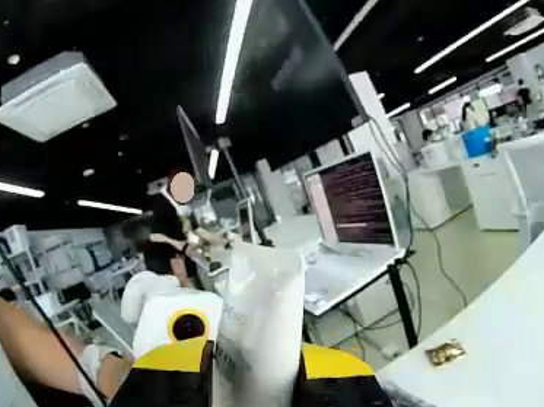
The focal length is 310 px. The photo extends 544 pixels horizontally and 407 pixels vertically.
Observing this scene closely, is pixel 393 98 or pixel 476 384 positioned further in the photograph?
pixel 393 98

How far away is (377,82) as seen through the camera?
16.747ft

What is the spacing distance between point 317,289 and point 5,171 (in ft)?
14.86

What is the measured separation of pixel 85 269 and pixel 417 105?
6746 mm

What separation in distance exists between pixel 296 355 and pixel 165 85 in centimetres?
354.4

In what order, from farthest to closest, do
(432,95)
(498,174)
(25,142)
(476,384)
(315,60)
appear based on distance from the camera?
(432,95) > (25,142) > (498,174) > (315,60) > (476,384)

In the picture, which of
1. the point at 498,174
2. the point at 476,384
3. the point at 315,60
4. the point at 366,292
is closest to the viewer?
the point at 476,384

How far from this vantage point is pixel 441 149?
2937 millimetres

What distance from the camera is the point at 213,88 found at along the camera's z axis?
3.58 metres

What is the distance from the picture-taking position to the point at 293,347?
89 mm

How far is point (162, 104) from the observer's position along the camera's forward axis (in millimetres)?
3489

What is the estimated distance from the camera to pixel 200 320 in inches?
7.43

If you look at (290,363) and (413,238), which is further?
(413,238)

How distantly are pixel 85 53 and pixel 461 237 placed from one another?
3963 mm

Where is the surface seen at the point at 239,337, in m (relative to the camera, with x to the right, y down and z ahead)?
(-0.010, 0.043, 0.091)

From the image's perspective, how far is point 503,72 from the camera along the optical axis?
400.2 centimetres

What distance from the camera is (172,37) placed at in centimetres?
241.2

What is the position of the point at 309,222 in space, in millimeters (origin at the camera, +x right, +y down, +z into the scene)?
(362, 181, 2921)

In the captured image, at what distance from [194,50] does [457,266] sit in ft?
10.32

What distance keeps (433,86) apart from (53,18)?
577.5 cm

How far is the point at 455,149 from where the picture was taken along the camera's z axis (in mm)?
2718

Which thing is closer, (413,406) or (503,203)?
(413,406)

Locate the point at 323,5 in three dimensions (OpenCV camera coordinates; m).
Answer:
(0.565, -2.078, 2.734)
